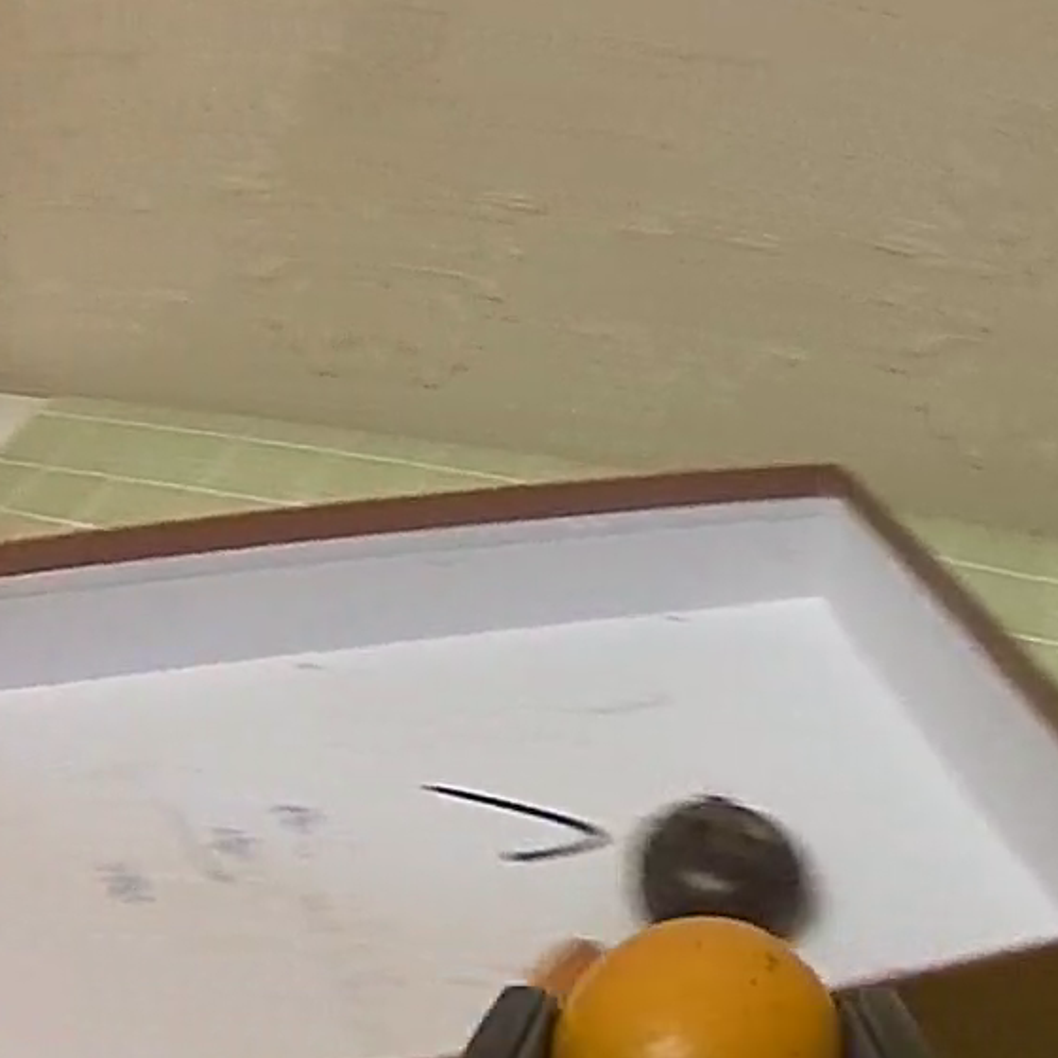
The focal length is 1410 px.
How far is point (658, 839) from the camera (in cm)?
30.5
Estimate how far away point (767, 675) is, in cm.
40.4
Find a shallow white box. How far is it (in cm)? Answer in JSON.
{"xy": [155, 809], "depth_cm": 33.3}
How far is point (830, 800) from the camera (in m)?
0.356
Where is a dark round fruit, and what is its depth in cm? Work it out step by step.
Location: (701, 860)
Endpoints: (635, 851), (807, 876)
Apparent size = sqrt((807 - 635)**2 + (876 - 851)**2) = 174 px
Physical size ~ 3.8 cm
Distance = focal length * physical size / apparent size = 1410 * 3.8 / 174 = 30.8 cm
